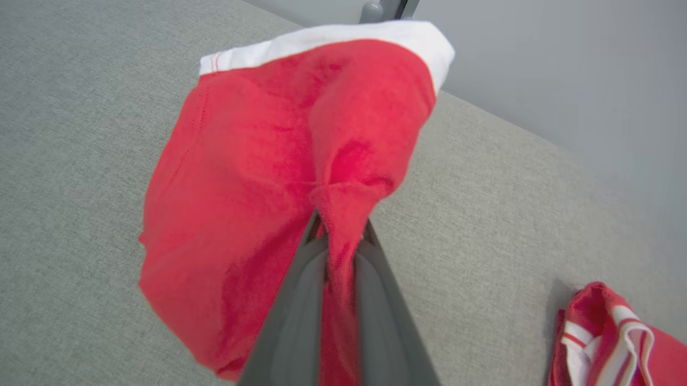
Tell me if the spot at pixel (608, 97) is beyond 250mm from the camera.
yes
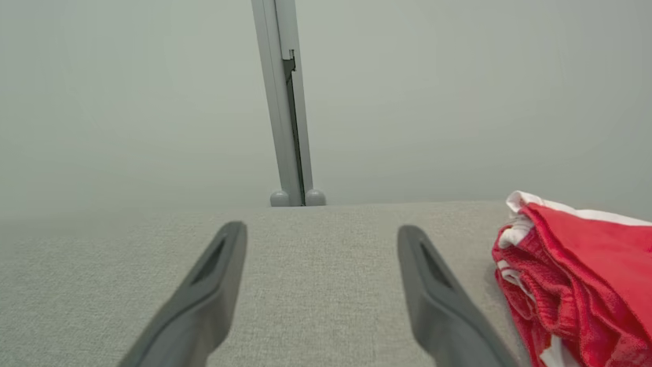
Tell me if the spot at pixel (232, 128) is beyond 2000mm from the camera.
no
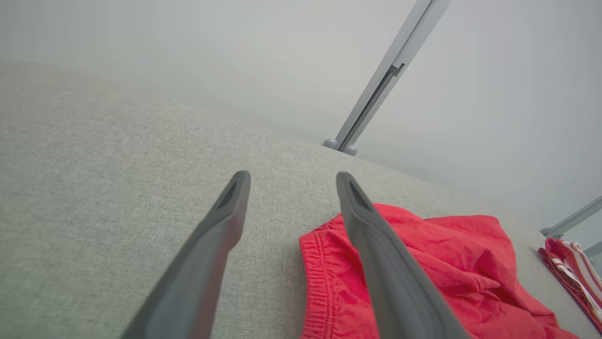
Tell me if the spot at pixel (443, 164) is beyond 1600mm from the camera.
no
